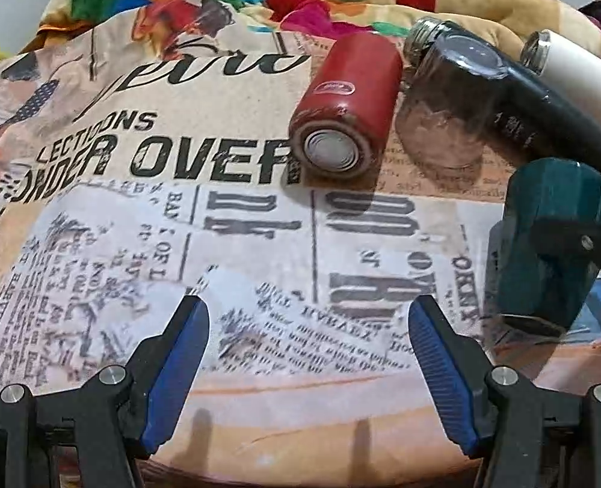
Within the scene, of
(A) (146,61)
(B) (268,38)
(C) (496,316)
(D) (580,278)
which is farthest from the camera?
(B) (268,38)

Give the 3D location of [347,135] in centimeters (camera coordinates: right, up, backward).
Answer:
(2.6, 6.0, -19.7)

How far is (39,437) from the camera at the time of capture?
0.060m

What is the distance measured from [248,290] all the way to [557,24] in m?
0.743

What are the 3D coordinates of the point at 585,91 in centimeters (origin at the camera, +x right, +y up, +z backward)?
(26.6, 13.4, -24.5)

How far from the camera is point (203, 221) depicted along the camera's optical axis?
0.712 ft

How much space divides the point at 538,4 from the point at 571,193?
0.642 metres

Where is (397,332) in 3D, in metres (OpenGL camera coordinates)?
(0.051, -0.047, -0.188)

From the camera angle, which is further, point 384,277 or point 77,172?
point 77,172

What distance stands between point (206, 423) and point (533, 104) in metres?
0.302

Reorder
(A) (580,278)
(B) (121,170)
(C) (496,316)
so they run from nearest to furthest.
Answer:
(A) (580,278), (C) (496,316), (B) (121,170)

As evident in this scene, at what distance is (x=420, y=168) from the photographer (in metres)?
0.250

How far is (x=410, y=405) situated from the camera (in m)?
0.168

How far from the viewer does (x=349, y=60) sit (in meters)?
0.215

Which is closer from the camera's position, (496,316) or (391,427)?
(391,427)

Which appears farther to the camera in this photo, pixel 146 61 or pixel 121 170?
pixel 146 61

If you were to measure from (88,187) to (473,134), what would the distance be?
0.892 ft

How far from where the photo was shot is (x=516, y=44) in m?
0.526

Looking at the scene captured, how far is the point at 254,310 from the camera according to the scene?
0.190 meters

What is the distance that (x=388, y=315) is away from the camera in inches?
7.57

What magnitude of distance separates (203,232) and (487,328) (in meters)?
0.175

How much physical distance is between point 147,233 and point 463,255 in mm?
194

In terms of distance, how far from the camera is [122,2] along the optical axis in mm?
463
